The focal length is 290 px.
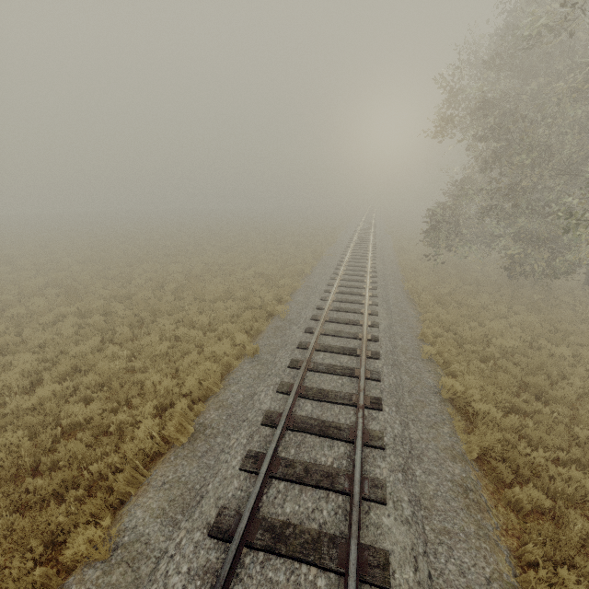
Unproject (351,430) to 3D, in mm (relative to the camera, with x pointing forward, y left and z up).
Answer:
(6000, -1153, -2766)

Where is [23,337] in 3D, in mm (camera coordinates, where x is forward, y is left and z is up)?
(10445, 9613, -1518)

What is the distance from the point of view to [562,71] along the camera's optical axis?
39.8 ft

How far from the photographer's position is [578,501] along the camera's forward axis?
17.4 ft

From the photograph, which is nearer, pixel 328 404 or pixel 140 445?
pixel 140 445

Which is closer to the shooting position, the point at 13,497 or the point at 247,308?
the point at 13,497

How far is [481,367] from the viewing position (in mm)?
9047

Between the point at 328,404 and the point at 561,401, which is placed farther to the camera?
the point at 561,401

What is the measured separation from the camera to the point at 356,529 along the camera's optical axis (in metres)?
4.10

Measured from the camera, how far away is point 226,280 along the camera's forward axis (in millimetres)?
16531

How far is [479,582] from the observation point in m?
3.88

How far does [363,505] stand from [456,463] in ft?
7.22

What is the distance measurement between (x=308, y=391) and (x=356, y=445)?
1.93m

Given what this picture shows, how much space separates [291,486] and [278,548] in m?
0.95

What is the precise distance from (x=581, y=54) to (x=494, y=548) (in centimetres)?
1688

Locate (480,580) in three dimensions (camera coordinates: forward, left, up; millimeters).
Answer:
(3898, -2467, -3783)

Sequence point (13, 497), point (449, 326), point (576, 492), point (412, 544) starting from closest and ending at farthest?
point (412, 544)
point (13, 497)
point (576, 492)
point (449, 326)

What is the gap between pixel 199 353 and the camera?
391 inches

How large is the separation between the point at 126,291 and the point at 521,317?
708 inches

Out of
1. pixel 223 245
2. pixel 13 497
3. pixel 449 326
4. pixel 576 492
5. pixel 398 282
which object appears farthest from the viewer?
pixel 223 245

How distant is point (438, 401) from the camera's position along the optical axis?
23.7ft

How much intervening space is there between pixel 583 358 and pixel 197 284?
597 inches

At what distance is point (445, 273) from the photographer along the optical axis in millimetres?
18094
